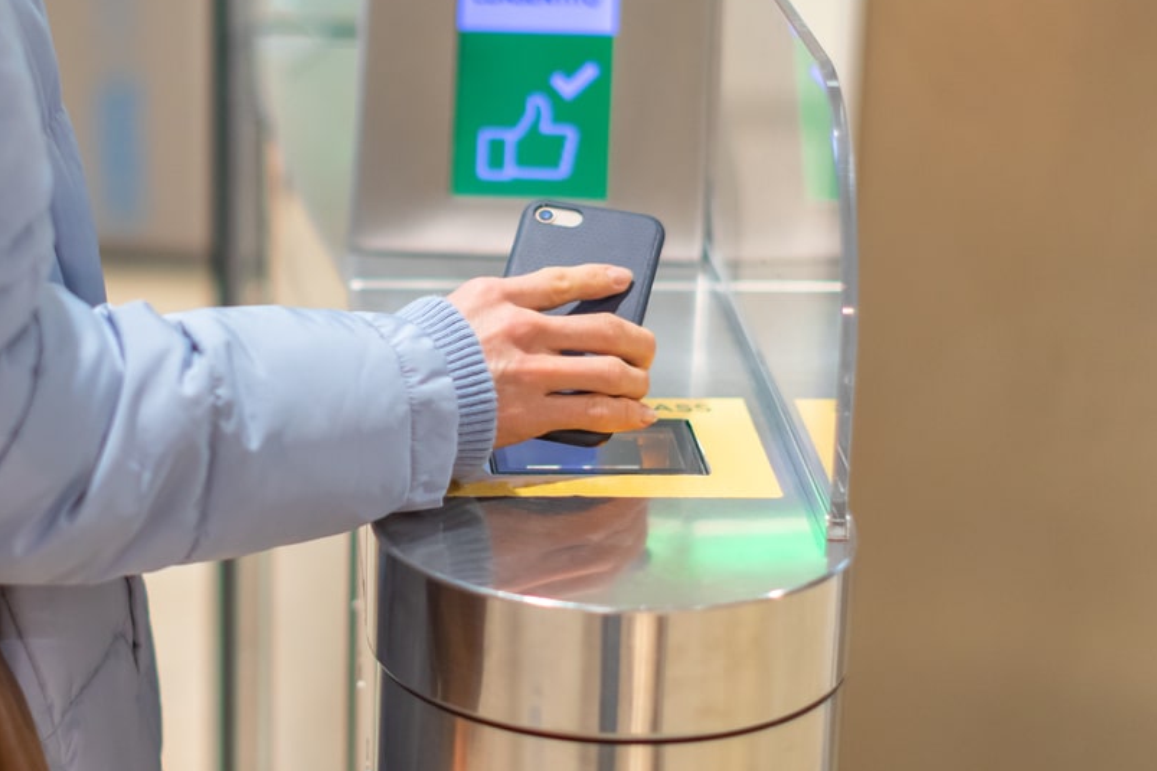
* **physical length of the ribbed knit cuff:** 0.1 meters
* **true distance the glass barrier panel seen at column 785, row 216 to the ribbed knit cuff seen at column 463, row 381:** 0.3 meters
